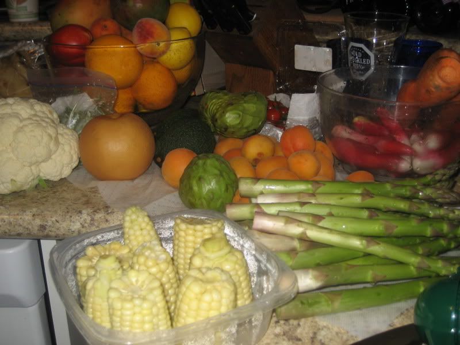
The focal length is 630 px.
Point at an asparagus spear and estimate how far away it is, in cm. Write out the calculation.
Location: (308, 208)
Edge pixels: (225, 210), (408, 215)
Size in pixels = √((408 - 225)² + (215 - 210)²) = 183 px
Actual size ≈ 19.9 cm
Distance from the camera = focal length · actual size / size in pixels = 630 · 19.9 / 183 = 68.5 cm
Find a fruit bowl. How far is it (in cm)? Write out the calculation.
Location: (138, 71)
Edge pixels: (45, 52), (197, 81)
Size in pixels = √((197 - 45)² + (81 - 52)²) = 155 px
Actual size ≈ 22.5 cm
Distance from the camera = focal length · actual size / size in pixels = 630 · 22.5 / 155 = 91.5 cm
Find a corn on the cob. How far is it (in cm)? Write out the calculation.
Location: (158, 269)
Edge pixels: (144, 243), (173, 314)
Size in pixels = √((173 - 144)² + (314 - 243)²) = 77 px
Actual size ≈ 7.1 cm
Distance from the camera = focal length · actual size / size in pixels = 630 · 7.1 / 77 = 58.1 cm
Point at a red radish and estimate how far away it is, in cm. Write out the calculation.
Location: (372, 141)
Edge pixels: (332, 129), (413, 152)
Size in pixels = √((413 - 332)² + (152 - 129)²) = 84 px
Actual size ≈ 10.6 cm
Distance from the camera = focal length · actual size / size in pixels = 630 · 10.6 / 84 = 79.5 cm
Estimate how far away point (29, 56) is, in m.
1.00
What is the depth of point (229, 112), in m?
0.89
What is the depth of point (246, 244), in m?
0.64
